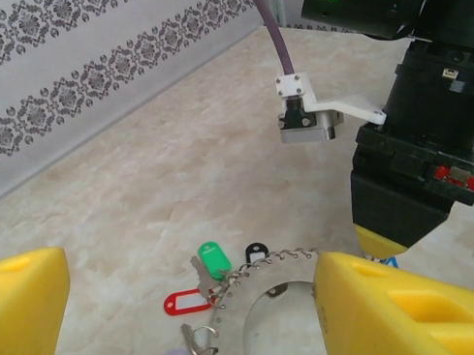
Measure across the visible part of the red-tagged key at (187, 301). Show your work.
Real size ≈ 3.9 cm
Opposite edges: (164, 307), (204, 298)
Size in the image = √((204 − 164)² + (307 − 298)²) = 41 px
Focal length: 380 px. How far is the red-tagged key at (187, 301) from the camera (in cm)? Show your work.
Depth = focal length × real size ÷ size in the image = 380 × 3.9 ÷ 41 = 36.1 cm
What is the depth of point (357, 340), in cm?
7.2
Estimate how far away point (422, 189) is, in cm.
23.5
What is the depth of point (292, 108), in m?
0.276
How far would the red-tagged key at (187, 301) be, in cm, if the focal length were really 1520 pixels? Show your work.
Depth = focal length × real size ÷ size in the image = 1520 × 3.9 ÷ 41 = 144.6 cm
